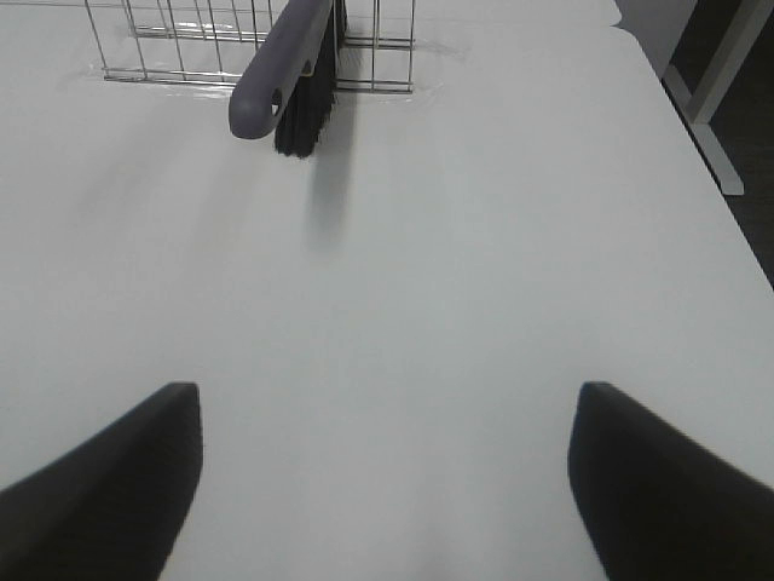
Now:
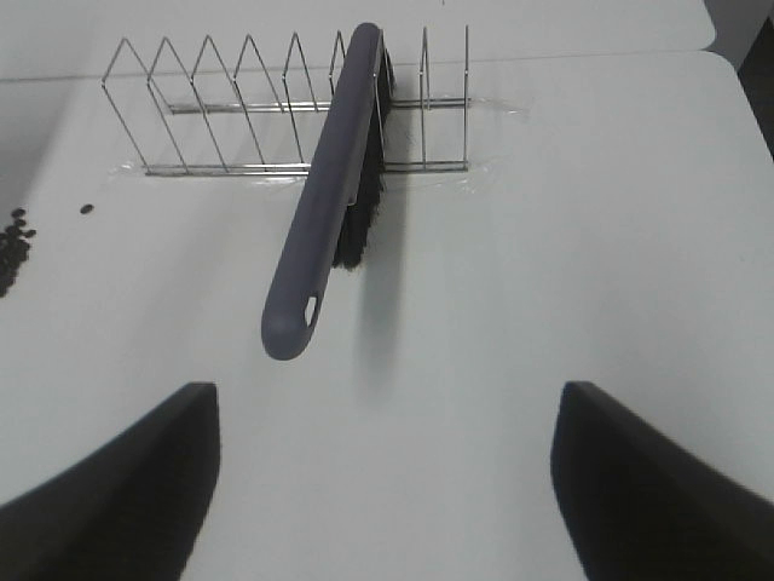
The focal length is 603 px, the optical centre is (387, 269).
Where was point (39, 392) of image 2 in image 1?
out of view
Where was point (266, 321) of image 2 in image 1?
[234, 107]
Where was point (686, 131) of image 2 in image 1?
[599, 76]
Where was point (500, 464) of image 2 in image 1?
[438, 303]
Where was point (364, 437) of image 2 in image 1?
[311, 281]
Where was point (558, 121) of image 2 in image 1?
[491, 64]
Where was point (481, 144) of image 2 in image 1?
[425, 75]
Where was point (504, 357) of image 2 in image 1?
[444, 226]
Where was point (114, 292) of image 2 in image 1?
[65, 163]
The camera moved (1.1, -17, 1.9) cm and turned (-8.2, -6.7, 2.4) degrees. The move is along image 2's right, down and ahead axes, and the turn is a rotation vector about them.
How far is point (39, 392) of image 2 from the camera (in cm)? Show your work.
Match in image 1: out of view, so can't triangulate
Depth: about 45.5 cm
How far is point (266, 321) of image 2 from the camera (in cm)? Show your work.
Match in image 1: (234, 107)
Lens distortion: small
Corrected for the turn = (234, 107) rotated by (8.2, 6.7, -2.4) degrees = (293, 21)
Disparity in y = 21 - 321 = -300 px
Pixels from centre = 21 - 269 = -248 px
Depth = (focal length * move down - pixels from centre * move ahead) / disparity = (603 * (-17) - (-248) * 1.9) / (-300) = (-10251 - (-471.2)) / (-300) = -9779.8 / (-300) = 32.6 cm
